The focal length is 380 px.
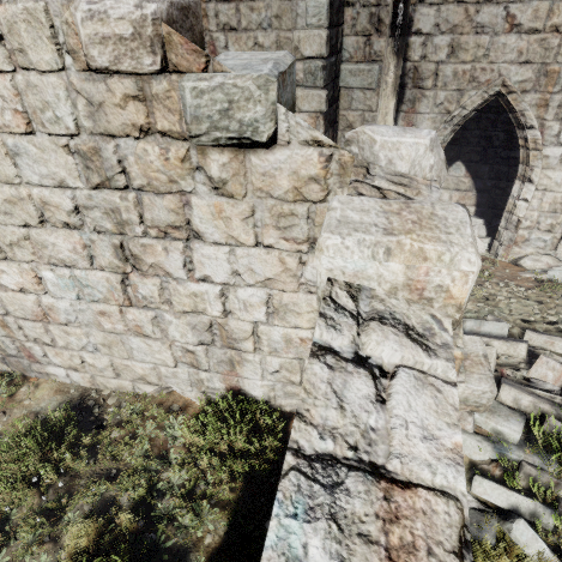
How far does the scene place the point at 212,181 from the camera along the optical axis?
128 inches

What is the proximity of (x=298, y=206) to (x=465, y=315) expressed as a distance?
14.0 ft

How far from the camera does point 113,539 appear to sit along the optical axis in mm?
3817

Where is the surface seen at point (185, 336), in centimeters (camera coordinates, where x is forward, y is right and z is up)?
(448, -114, -66)

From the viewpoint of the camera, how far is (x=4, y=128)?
3371 mm

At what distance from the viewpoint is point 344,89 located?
771 centimetres

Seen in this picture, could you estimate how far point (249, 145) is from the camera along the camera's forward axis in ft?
9.57

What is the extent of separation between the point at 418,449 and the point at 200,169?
2649mm

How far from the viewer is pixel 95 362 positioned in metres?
5.21

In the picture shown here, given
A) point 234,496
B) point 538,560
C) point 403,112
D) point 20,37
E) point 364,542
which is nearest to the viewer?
point 364,542

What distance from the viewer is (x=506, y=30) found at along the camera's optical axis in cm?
634

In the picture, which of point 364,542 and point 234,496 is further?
point 234,496

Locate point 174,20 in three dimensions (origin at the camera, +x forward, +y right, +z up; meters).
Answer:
(2.81, -0.77, 1.87)

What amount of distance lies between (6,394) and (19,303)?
1.83m

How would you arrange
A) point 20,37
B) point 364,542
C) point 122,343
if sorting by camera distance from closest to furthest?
1. point 364,542
2. point 20,37
3. point 122,343

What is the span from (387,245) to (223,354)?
3096 mm

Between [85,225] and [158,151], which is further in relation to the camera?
[85,225]

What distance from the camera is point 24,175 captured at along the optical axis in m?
3.62

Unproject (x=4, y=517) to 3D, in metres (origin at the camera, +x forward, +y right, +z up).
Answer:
(4.13, -3.09, -2.64)

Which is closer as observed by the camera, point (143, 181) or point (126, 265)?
point (143, 181)

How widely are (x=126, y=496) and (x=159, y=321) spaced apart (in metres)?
1.99

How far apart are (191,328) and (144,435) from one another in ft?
5.47

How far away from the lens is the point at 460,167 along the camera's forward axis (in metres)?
10.7
